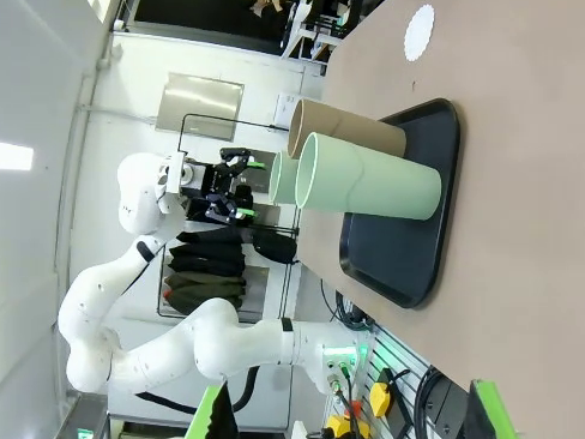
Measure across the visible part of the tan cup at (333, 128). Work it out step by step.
Real size ≈ 16.2 cm
Opposite edges: (290, 128), (400, 128)
Size in the image = 400 - 290 = 110 px
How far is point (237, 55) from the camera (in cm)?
418.2
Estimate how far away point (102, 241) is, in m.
4.005
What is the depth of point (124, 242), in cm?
407.7
